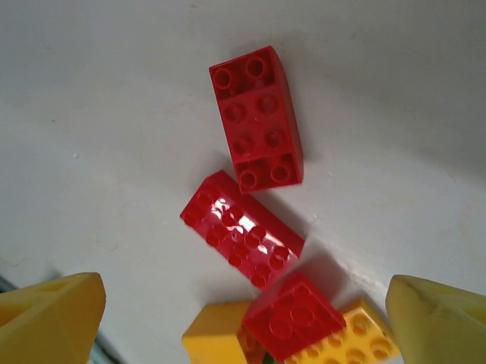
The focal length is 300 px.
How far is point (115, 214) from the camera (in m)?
0.21
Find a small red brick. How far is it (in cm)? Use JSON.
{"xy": [292, 314], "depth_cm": 15.6}
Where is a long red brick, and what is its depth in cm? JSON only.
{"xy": [241, 239], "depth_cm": 15.7}
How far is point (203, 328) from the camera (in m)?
0.18
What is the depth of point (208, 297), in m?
0.20
